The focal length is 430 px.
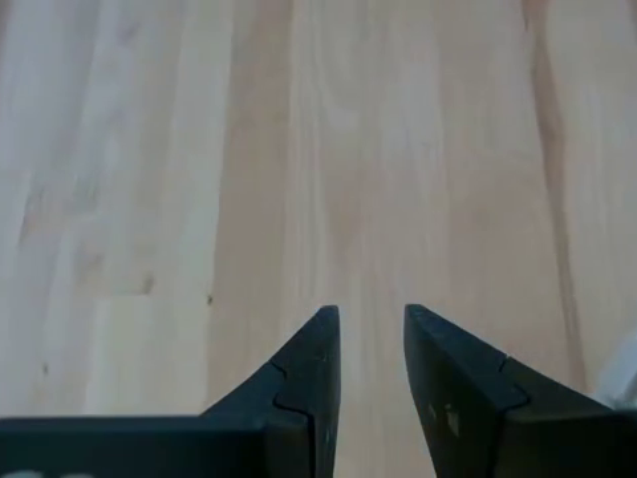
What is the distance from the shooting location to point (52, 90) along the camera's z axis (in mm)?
382

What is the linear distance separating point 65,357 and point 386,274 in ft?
0.75

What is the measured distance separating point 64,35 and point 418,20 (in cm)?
32.9

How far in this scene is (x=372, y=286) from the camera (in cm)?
22.5

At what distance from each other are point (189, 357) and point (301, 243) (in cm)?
9.6

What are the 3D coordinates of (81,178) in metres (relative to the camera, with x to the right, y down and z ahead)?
(-0.183, -0.047, 0.336)

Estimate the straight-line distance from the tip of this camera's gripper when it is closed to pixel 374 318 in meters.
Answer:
0.11

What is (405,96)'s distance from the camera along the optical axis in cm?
24.7

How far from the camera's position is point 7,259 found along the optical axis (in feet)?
1.13

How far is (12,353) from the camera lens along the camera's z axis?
0.32 metres

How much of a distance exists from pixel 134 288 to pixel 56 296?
2.90 inches

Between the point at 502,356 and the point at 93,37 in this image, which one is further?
the point at 93,37

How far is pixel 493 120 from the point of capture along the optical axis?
0.22 m

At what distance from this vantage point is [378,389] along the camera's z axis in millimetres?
210

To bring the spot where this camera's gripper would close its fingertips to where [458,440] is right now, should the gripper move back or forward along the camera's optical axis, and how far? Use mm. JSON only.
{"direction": "back", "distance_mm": 38}

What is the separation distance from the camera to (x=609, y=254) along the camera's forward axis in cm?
18.7

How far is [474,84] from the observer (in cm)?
23.3

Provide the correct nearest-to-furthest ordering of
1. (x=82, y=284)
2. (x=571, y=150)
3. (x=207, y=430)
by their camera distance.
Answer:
1. (x=207, y=430)
2. (x=571, y=150)
3. (x=82, y=284)

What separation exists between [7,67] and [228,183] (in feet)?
1.01

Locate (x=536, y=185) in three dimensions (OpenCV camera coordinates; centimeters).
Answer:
(10.7, -2.6, 20.7)

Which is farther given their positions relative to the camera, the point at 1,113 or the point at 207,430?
the point at 1,113

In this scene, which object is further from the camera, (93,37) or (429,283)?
(93,37)

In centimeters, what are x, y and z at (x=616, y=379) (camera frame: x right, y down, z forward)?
(12.4, 5.8, 17.4)

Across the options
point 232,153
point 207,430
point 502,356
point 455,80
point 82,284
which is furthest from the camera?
point 82,284

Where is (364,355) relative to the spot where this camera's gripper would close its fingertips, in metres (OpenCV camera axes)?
(0.011, 0.039, 0.108)

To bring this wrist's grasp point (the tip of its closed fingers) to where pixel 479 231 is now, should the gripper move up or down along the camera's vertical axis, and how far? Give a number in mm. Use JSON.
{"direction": "up", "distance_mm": 24}

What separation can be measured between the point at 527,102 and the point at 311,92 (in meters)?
0.13
